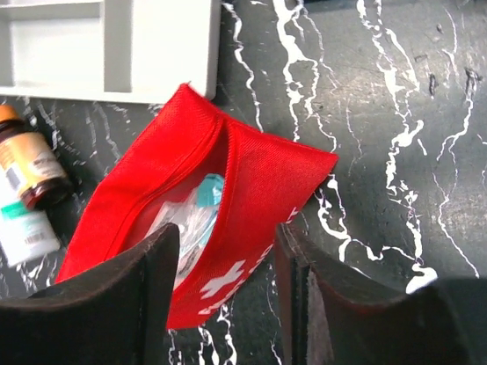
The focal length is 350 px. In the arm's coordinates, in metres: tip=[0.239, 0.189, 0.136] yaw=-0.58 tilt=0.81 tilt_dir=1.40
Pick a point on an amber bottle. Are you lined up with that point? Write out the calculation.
Amber bottle: pixel (29, 165)
Spot straight below the gripper: (264, 206)
Offset right in the image ≈ -0.222 m
Offset up in the image ≈ 0.014 m
Image right, in the arm's axes = (cos(yaw), sin(yaw)) = (cos(-0.58), sin(-0.58)) = (0.836, -0.548)
Image up, in the arm's axes = (-sin(yaw), cos(yaw)) = (0.548, 0.836)
Move = offset right * image right + offset up * image up = -0.222 * (0.836, -0.548) + 0.014 * (0.548, 0.836) = (-0.178, 0.133) m
Goal = tip + move = (0.239, 0.189) + (-0.178, 0.133) = (0.061, 0.322) m
Distance to move = sqrt((-0.178)^2 + 0.133^2) = 0.222 m
Lined up (within 0.02 m)? 0.222 >= 0.02, so no
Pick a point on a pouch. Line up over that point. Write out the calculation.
Pouch: pixel (253, 174)
Spot straight below the gripper: (264, 206)
Offset right in the image ≈ -0.004 m
Offset up in the image ≈ 0.019 m
Image right, in the arm's axes = (cos(yaw), sin(yaw)) = (cos(-0.58), sin(-0.58)) = (0.836, -0.548)
Image up, in the arm's axes = (-sin(yaw), cos(yaw)) = (0.548, 0.836)
Move = offset right * image right + offset up * image up = -0.004 * (0.836, -0.548) + 0.019 * (0.548, 0.836) = (0.007, 0.018) m
Goal = tip + move = (0.239, 0.189) + (0.007, 0.018) = (0.246, 0.207) m
Distance to move = sqrt(0.007^2 + 0.018^2) = 0.019 m
Lined up already (within 0.02 m)? 0.019 < 0.02, so yes
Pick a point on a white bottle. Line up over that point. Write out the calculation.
White bottle: pixel (16, 218)
Spot straight below the gripper: (264, 206)
Offset right in the image ≈ -0.246 m
Offset up in the image ≈ -0.035 m
Image right, in the arm's axes = (cos(yaw), sin(yaw)) = (cos(-0.58), sin(-0.58)) = (0.836, -0.548)
Image up, in the arm's axes = (-sin(yaw), cos(yaw)) = (0.548, 0.836)
Move = offset right * image right + offset up * image up = -0.246 * (0.836, -0.548) + (-0.035) * (0.548, 0.836) = (-0.225, 0.106) m
Goal = tip + move = (0.239, 0.189) + (-0.225, 0.106) = (0.014, 0.295) m
Distance to move = sqrt((-0.225)^2 + 0.106^2) = 0.249 m
Lined up already (within 0.02 m)? 0.249 >= 0.02, so no
